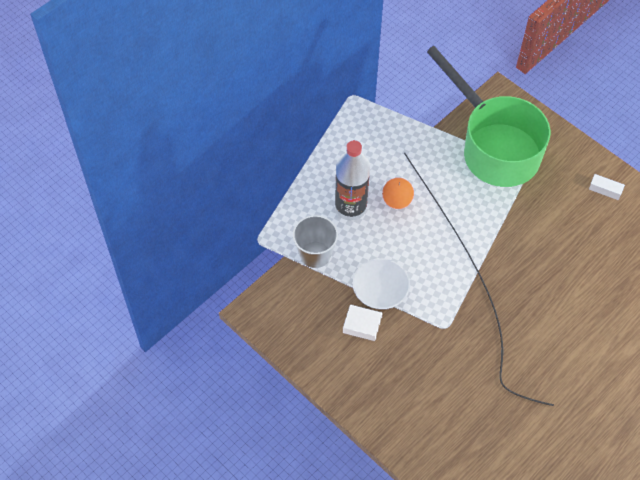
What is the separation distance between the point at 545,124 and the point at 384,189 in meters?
0.368

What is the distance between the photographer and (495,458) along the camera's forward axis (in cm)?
194.2

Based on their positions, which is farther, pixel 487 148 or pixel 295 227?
pixel 487 148

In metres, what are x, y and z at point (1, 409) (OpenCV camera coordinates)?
(-0.824, 0.439, 2.751)

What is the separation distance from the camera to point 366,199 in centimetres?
216.4

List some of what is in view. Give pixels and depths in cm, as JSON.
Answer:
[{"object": "pot", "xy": [500, 133], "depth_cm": 231.0}, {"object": "block", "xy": [606, 187], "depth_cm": 222.0}]

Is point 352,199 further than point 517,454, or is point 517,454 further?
point 352,199

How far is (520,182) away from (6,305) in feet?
4.834

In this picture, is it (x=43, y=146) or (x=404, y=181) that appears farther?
(x=43, y=146)

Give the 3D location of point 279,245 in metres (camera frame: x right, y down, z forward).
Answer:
(-0.083, 0.011, 2.168)

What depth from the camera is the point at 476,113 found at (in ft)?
7.370

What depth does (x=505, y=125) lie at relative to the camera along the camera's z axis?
2.321 meters

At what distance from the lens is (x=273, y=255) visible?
2.990 meters

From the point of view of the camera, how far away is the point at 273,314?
6.856 ft

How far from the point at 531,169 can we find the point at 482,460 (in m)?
0.629

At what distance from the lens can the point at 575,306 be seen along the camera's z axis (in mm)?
2102

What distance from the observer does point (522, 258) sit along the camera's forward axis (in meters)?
2.157

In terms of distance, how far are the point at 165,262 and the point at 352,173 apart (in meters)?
0.715
